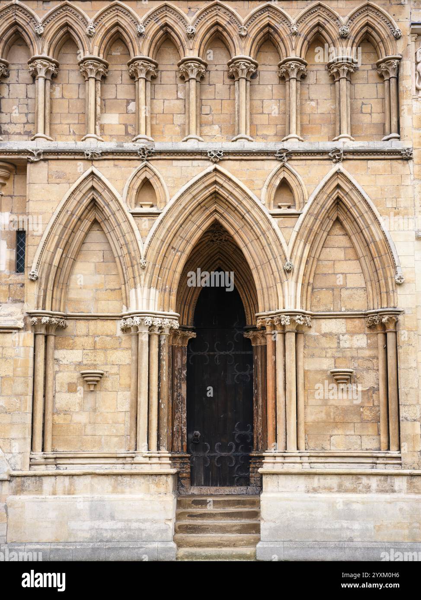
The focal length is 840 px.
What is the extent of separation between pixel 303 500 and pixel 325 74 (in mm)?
6576

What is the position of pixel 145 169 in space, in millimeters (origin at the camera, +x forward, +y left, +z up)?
(12898, 989, 2002)

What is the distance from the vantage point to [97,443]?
12.5m

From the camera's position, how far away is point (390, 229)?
41.8ft

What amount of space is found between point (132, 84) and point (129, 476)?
605 cm

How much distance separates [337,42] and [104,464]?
7384mm

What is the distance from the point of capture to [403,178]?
42.2 feet

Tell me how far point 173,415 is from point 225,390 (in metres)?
1.22

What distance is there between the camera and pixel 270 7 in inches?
520

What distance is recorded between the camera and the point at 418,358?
12430 millimetres

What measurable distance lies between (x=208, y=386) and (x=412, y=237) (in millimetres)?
4458

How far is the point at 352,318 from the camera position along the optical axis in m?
12.9

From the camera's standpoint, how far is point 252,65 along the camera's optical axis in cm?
1311

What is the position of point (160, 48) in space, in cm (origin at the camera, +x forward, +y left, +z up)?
(1337, 80, 400)

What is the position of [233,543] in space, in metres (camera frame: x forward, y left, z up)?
(12.31, -0.33, -3.57)

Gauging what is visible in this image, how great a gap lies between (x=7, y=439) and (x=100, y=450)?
4.43 ft

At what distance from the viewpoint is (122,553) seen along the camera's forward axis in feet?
39.2

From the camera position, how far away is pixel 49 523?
39.5 feet
